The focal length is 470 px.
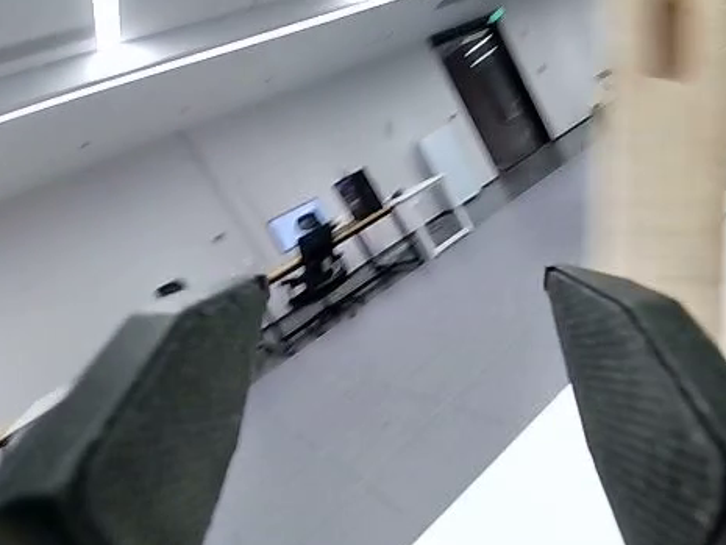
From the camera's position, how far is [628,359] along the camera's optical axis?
6.7cm

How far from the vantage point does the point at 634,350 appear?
0.065 m

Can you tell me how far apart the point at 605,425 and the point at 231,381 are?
6.2cm

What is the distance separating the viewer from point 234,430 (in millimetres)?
84

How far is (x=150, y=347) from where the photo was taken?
0.065 meters

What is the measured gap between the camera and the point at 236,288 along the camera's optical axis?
0.287 ft

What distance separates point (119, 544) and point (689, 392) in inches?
2.75

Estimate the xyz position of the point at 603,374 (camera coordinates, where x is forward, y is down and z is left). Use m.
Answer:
(0.074, 0.016, -0.038)

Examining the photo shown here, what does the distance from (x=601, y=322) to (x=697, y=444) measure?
0.077 ft

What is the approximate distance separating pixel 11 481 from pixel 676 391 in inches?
2.96

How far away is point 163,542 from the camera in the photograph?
65mm

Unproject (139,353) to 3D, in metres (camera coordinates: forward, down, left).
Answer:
(0.064, 0.011, 0.030)

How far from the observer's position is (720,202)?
12.5 centimetres

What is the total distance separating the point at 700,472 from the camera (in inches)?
2.10

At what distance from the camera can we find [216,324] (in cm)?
7.7

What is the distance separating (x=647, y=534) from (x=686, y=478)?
1.6 cm

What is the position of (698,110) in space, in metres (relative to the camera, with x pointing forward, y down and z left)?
(0.125, -0.044, -0.091)

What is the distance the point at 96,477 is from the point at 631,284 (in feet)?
0.261
